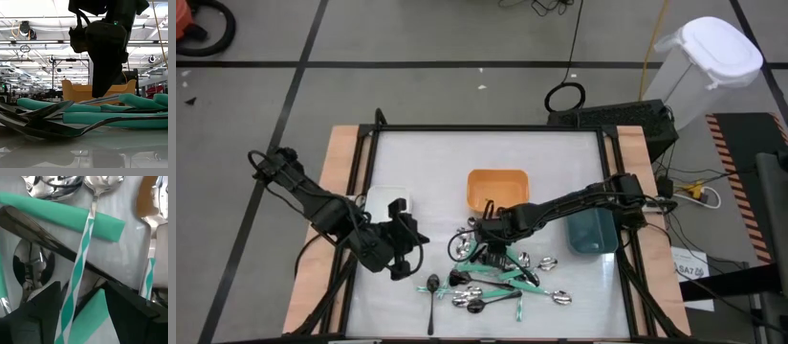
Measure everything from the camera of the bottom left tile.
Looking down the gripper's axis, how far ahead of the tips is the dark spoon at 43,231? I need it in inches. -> Approximately 1.2in.
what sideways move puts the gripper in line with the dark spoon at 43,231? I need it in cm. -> From here, 3.1cm left.
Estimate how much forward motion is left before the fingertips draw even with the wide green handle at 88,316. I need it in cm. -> Still 0.7cm.
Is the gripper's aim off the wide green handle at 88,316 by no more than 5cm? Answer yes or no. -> Yes.
